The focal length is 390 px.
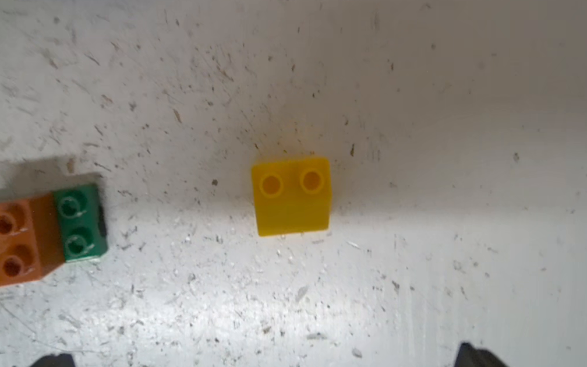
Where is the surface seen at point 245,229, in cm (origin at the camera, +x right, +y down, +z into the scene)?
(-2.4, 2.0, 18.8)

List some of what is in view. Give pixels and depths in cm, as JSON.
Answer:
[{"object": "green brick", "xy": [81, 226], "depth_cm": 16.9}, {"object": "yellow brick", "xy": [290, 197], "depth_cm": 15.8}, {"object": "orange brick", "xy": [2, 242], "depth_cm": 14.9}]

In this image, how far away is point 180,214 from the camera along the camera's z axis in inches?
7.25

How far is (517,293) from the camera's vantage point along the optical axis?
0.207m

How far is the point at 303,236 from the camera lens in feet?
0.629

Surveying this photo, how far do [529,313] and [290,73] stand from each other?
160 millimetres

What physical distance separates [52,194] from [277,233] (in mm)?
102

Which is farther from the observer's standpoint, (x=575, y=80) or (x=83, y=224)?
(x=575, y=80)

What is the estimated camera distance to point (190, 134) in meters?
0.181

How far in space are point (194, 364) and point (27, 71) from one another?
6.00 inches

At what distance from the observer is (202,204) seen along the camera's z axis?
0.606ft

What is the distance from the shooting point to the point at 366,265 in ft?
0.646

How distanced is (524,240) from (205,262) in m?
0.155

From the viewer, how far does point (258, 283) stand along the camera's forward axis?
0.192 meters

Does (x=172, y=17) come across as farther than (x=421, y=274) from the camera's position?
No

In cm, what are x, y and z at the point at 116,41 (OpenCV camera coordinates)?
(-8.3, -6.2, 17.2)

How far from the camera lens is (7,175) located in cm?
17.3
